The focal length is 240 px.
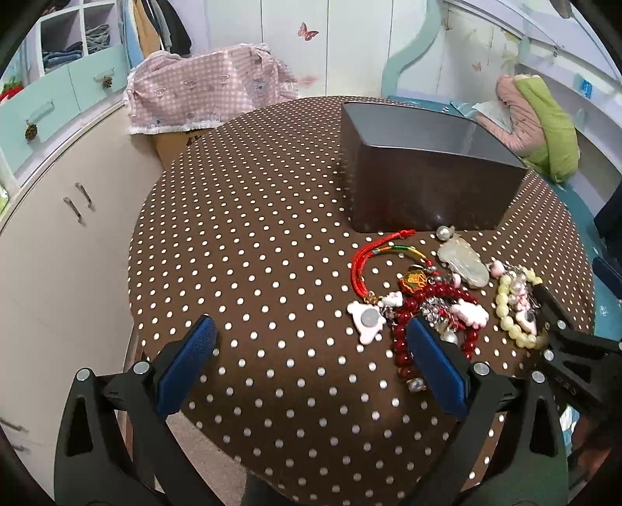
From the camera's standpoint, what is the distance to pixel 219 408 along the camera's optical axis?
9.4cm

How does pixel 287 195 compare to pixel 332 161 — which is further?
pixel 332 161

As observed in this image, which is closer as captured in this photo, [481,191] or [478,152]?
[481,191]

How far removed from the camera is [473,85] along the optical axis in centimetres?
111.3

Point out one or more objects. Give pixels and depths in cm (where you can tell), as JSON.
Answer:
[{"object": "red bead bracelet", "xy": [400, 345]}, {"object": "dotted brown round table", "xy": [253, 233], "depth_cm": 17.1}, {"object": "pale jade pendant", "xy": [462, 260], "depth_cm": 14.0}, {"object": "red cord bracelet", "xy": [369, 253]}, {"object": "dark grey open box", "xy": [423, 155], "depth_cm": 11.9}, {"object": "pink checked cloth", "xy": [202, 93], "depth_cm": 68.9}]

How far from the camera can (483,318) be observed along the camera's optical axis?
110 millimetres

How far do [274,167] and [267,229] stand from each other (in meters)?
0.086

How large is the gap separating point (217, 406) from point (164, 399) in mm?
51

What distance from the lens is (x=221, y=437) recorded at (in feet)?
0.276

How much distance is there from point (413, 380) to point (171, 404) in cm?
11.0

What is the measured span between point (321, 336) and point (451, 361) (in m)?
0.069

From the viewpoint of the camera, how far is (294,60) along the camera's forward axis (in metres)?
1.135

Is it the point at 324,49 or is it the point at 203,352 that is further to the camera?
the point at 324,49

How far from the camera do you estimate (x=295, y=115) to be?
0.333 m

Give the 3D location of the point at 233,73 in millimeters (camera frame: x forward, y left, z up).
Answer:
(637, 274, 623)

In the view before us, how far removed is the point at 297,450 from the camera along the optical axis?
3.24 inches

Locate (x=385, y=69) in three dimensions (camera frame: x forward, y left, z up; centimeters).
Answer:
(115.4, -47.4, 116.2)

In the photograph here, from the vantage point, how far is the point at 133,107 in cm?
62.6
